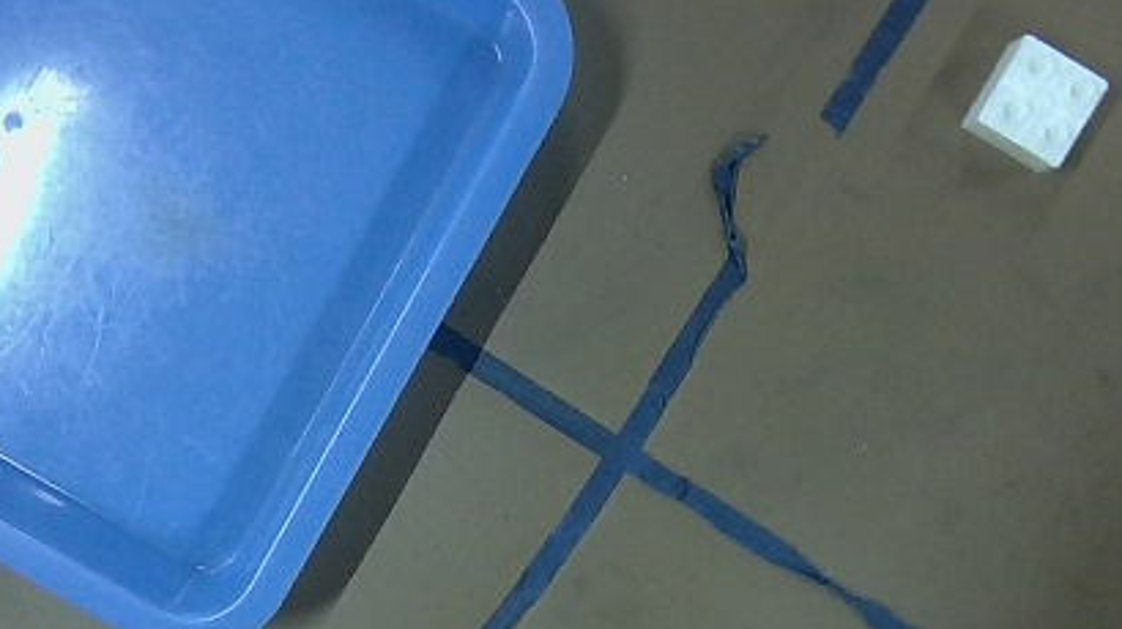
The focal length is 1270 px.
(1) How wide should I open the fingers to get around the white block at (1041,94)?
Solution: 34 mm
